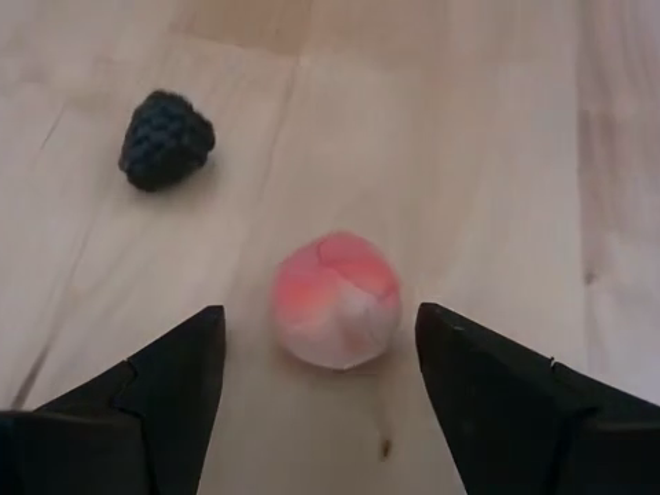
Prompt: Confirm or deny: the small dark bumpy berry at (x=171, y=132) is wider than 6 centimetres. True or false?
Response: False

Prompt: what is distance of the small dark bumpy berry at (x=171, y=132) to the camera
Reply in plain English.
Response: The z-distance from the camera to the small dark bumpy berry at (x=171, y=132) is 11.2 centimetres.

